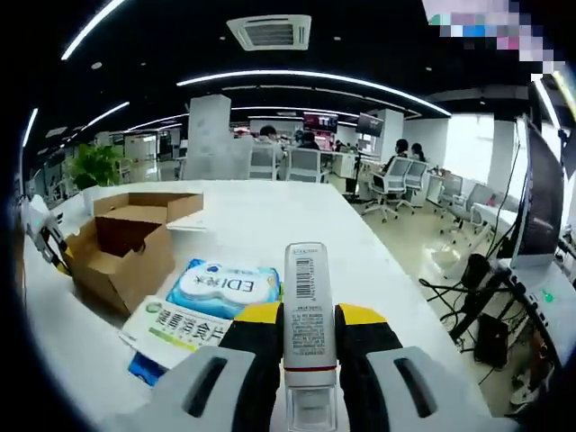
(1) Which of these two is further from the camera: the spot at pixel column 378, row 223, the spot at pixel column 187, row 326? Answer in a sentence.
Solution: Depth comparison of the spot at pixel column 378, row 223 and the spot at pixel column 187, row 326: the farther is the spot at pixel column 378, row 223.
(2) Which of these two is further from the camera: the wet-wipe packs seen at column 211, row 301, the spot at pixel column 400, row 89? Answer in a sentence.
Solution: Depth comparison of the wet-wipe packs seen at column 211, row 301 and the spot at pixel column 400, row 89: the farther is the spot at pixel column 400, row 89.
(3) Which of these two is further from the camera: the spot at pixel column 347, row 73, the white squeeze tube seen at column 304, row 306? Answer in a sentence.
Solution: Depth comparison of the spot at pixel column 347, row 73 and the white squeeze tube seen at column 304, row 306: the farther is the spot at pixel column 347, row 73.
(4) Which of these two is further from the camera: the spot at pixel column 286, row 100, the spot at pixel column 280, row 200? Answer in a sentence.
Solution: Depth comparison of the spot at pixel column 286, row 100 and the spot at pixel column 280, row 200: the farther is the spot at pixel column 286, row 100.
